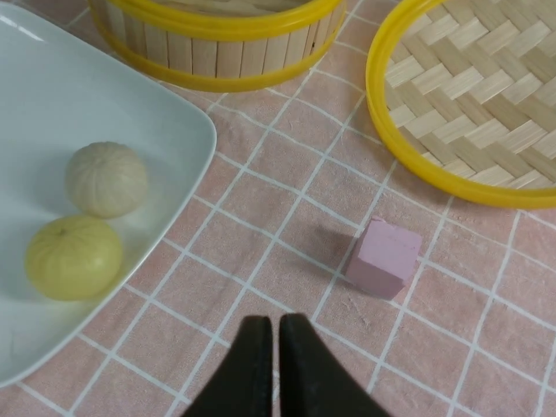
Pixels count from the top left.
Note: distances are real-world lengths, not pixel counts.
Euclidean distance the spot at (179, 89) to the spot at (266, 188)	11.0 centimeters
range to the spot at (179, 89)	41.3 centimeters
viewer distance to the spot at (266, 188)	38.1 centimeters
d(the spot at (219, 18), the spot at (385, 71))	15.0 centimeters
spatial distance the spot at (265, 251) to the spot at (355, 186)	8.7 centimeters
